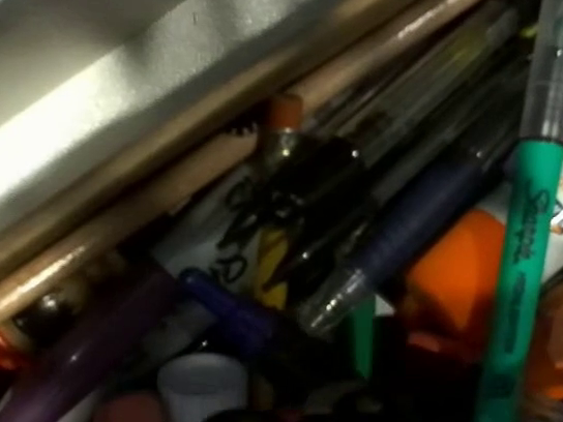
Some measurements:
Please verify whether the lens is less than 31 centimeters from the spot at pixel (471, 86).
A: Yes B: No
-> A
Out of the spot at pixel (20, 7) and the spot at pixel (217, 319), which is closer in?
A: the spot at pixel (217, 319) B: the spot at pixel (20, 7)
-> B
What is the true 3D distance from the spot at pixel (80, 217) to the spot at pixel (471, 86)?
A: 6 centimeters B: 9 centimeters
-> B
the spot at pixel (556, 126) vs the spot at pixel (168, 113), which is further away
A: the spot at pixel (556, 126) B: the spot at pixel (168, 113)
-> B
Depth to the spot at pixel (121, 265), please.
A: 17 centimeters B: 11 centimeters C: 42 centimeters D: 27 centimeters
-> A
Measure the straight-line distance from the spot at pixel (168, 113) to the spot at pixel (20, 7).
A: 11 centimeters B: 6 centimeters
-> A
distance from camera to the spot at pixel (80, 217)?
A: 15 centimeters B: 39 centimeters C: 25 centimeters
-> A
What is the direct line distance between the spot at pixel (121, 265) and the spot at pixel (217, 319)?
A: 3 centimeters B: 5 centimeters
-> A
